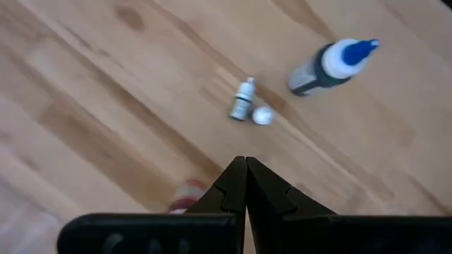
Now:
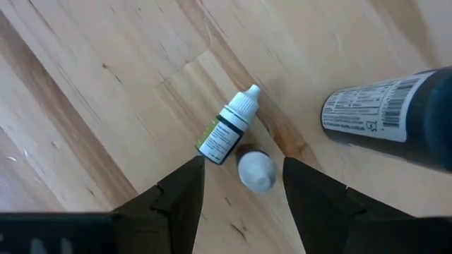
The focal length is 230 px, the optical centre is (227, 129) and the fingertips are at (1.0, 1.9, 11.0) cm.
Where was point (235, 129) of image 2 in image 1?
[247, 100]
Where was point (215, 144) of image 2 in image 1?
[240, 110]
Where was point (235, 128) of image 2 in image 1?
[246, 100]
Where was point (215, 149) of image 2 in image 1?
[240, 113]
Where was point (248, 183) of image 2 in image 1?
[262, 120]
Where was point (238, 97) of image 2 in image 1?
[243, 85]
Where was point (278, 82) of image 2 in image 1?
[261, 73]
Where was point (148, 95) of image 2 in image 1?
[195, 97]
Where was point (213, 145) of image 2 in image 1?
[239, 111]
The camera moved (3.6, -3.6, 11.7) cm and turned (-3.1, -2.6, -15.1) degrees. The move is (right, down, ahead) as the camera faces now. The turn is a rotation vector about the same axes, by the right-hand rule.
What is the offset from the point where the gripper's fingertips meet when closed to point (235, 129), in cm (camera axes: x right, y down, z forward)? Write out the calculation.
In image 1: (247, 100)
Lens distortion: small
Without the rotation = (247, 100) rotated by (3.1, 2.6, 15.1) degrees = (266, 95)
Shift in y = 95 - 129 = -34 px
Pixels from centre = 95 - 129 = -34 px
Depth = (focal length * move down - pixels from centre * move ahead) / shift = (230 * (-3.6) - (-34) * 11.7) / (-34) = (-828 - (-397.8)) / (-34) = -430.2 / (-34) = 12.7 cm
Right of the camera = (x - centre x) * depth / focal length = (235 - 227) * 12.7 / 230 = 0.4 cm
Down from the camera = (y - centre y) * depth / focal length = (129 - 129) * 12.7 / 230 = 0.0 cm
From the fingertips = (right, down, depth) - fingertips = (0.4, 0.0, 12.7) - (1.0, 1.9, 11.0) = (-0.6, -1.9, 1.7) cm
Would closing now pinch that exact spot? no
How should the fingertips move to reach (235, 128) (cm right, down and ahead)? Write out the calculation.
In image 1: (246, 100)
Lens distortion: small
Without the rotation = (246, 100) rotated by (3.1, 2.6, 15.1) degrees = (265, 95)
Shift in y = 95 - 128 = -33 px
Pixels from centre = 95 - 129 = -34 px
Depth = (focal length * move down - pixels from centre * move ahead) / shift = (230 * (-3.6) - (-34) * 11.7) / (-33) = (-828 - (-397.8)) / (-33) = -430.2 / (-33) = 13.0 cm
Right of the camera = (x - centre x) * depth / focal length = (235 - 227) * 13.0 / 230 = 0.5 cm
Down from the camera = (y - centre y) * depth / focal length = (128 - 129) * 13.0 / 230 = -0.1 cm
From the fingertips = (right, down, depth) - fingertips = (0.5, -0.1, 13.0) - (1.0, 1.9, 11.0) = (-0.5, -2.0, 2.0) cm
Would closing now pinch that exact spot? no
